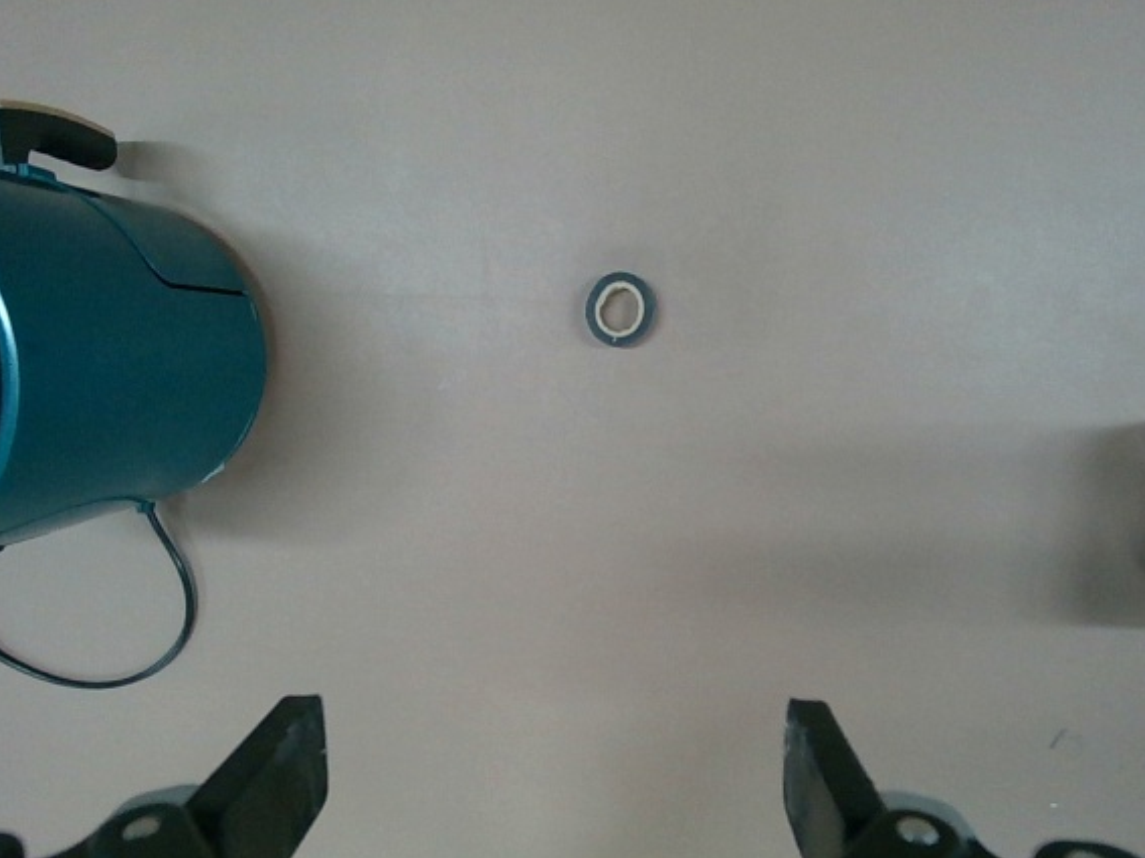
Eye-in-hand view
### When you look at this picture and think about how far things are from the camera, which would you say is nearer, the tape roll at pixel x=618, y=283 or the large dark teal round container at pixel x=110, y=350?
The large dark teal round container sits closer.

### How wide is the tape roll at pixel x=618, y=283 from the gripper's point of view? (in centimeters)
About 5.2cm, judging by the image.

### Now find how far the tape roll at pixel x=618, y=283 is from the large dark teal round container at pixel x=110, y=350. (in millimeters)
roughly 332mm

